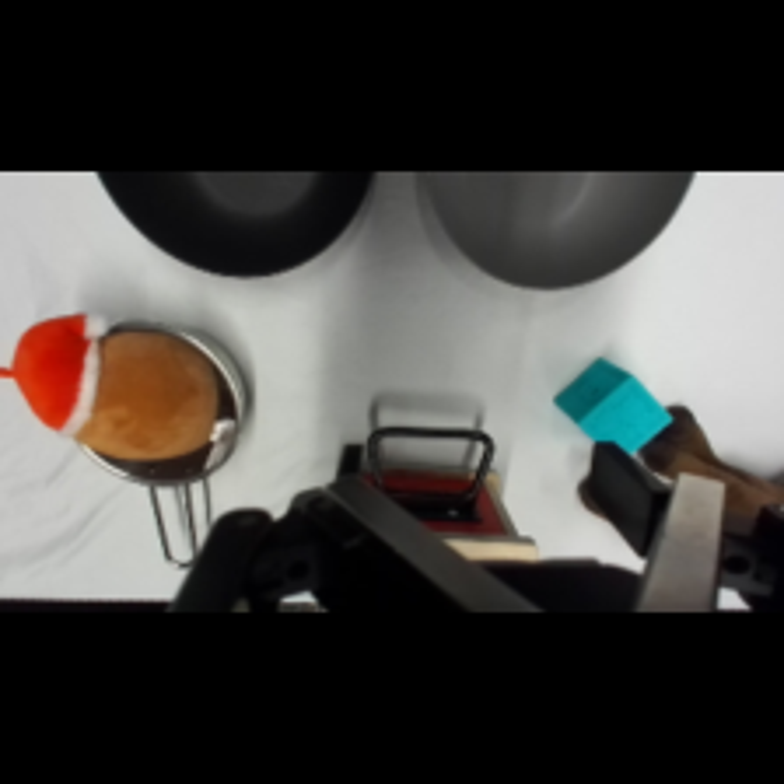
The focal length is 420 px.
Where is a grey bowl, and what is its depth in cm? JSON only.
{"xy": [554, 225], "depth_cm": 33.3}
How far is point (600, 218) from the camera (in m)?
0.32
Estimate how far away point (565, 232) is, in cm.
33.2
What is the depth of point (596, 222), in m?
0.32
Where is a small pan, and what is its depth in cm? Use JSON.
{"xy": [183, 467], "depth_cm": 34.6}
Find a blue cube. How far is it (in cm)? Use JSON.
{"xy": [614, 404], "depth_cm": 33.2}
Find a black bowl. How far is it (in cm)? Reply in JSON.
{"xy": [236, 218], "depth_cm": 32.0}
